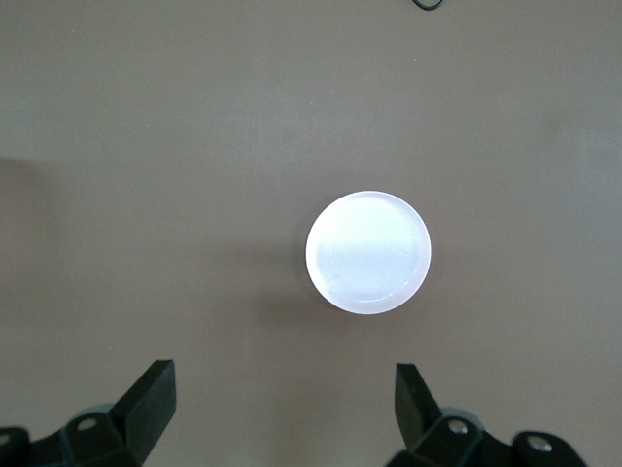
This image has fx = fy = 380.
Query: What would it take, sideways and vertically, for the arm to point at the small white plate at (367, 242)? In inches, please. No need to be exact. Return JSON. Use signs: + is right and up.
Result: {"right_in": 4, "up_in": 0}
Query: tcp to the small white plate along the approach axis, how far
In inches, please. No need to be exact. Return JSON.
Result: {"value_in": 16}
